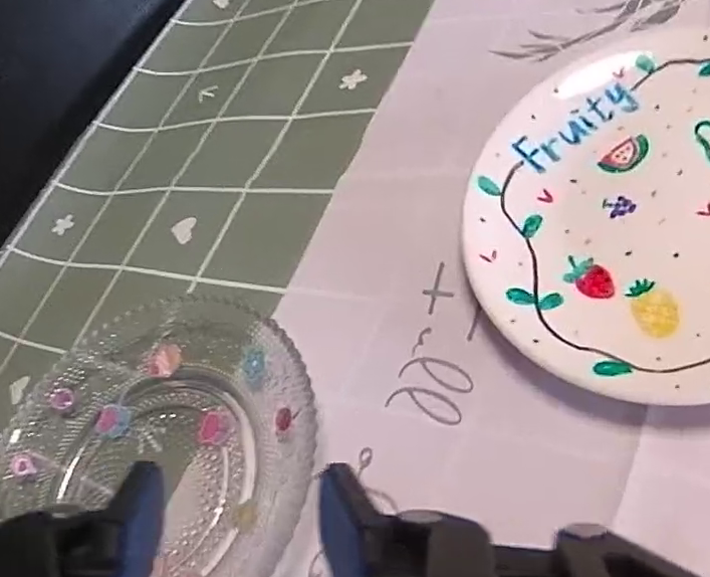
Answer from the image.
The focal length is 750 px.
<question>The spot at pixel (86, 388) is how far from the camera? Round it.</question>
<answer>The z-distance from the camera to the spot at pixel (86, 388) is 29cm.</answer>
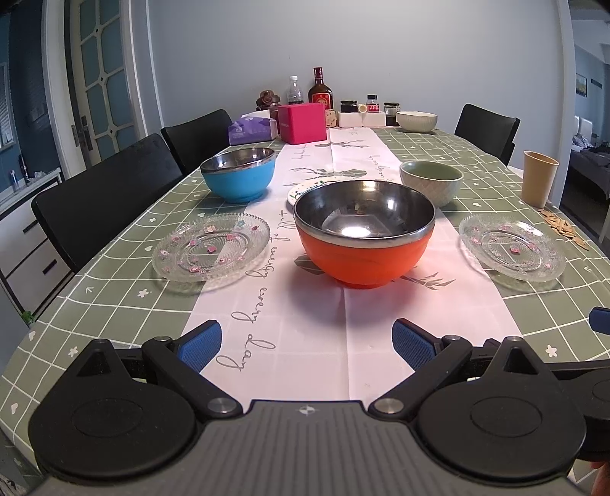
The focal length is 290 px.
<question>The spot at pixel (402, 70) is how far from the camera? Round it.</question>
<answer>The z-distance from the camera to the spot at pixel (402, 70) is 94cm.</answer>
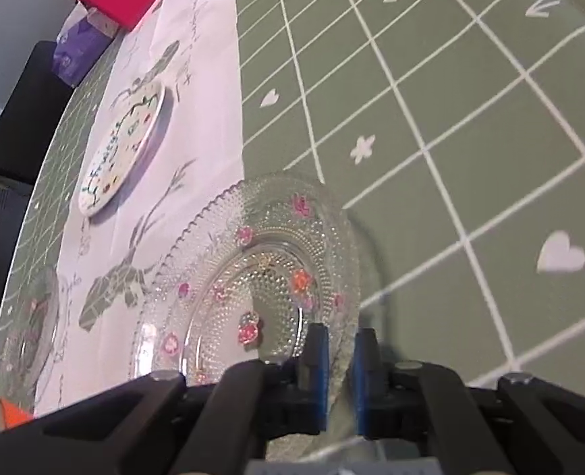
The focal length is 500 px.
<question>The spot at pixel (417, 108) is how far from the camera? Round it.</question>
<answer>The z-distance from the camera to the spot at pixel (417, 108) is 20cm.</answer>
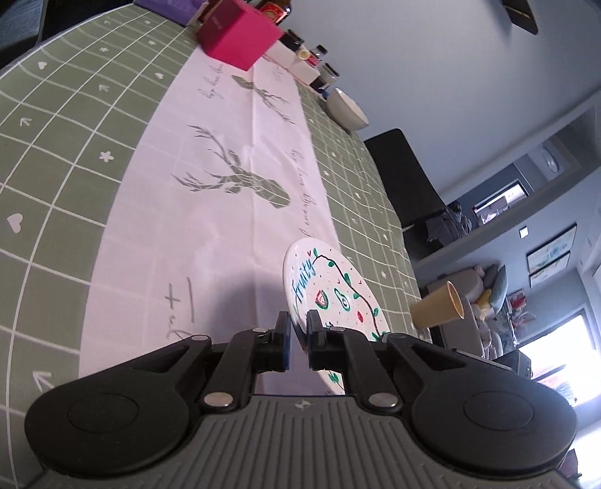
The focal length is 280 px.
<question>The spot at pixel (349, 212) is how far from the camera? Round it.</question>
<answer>The z-distance from the camera to the spot at pixel (349, 212) is 49cm.</answer>
